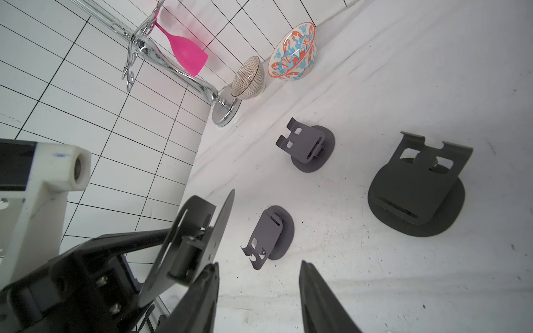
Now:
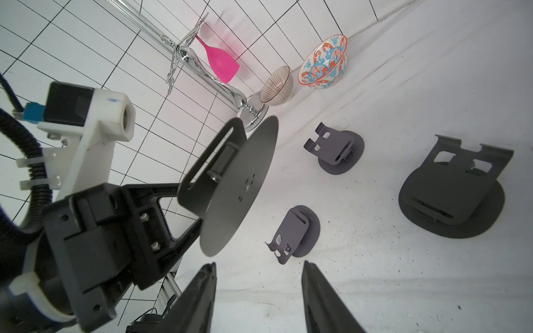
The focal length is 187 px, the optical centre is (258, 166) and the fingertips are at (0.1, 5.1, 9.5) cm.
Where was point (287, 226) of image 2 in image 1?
[262, 229]
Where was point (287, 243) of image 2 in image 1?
[262, 246]
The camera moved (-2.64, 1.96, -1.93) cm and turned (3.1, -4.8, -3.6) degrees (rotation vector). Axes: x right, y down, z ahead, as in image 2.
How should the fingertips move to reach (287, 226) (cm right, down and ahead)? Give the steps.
In image 1: (262, 229)
Lens distortion: small
Without the rotation = (262, 229) rotated by (-3.1, 4.8, 3.6) degrees = (274, 241)
Disparity in y = 241 − 226 = 15 px
Pixels from centre = 241 − 166 = 75 px
Depth = (focal length × move down − pixels from centre × move ahead) / disparity = (187 × 1.96 − 75 × (-1.93)) / 15 = (366.52 − (-144.75)) / 15 = 511.27 / 15 = 34.1 cm
Right of the camera ≈ 5.3 cm
Down from the camera ≈ 10.3 cm
Offset = (right, down, depth) − fingertips = (5.3, 10.3, 34.1) − (0.1, 5.1, 9.5) = (5.2, 5.2, 24.6) cm
Between the fingers? no
